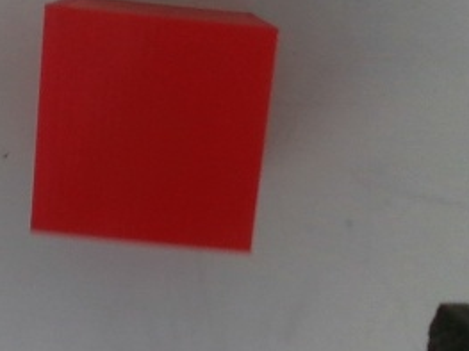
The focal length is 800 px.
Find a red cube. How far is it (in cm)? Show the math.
Position in the image: (157, 72)
Edge pixels: (139, 239), (163, 6)
Size in the image = √((163 − 139)² + (239 − 6)²) = 234 px
Actual size ≈ 4.8 cm
Distance from the camera = focal length × actual size / size in the image = 800 × 4.8 / 234 = 16.4 cm
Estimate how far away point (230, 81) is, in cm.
16.3
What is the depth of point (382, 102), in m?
0.216
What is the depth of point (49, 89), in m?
0.162
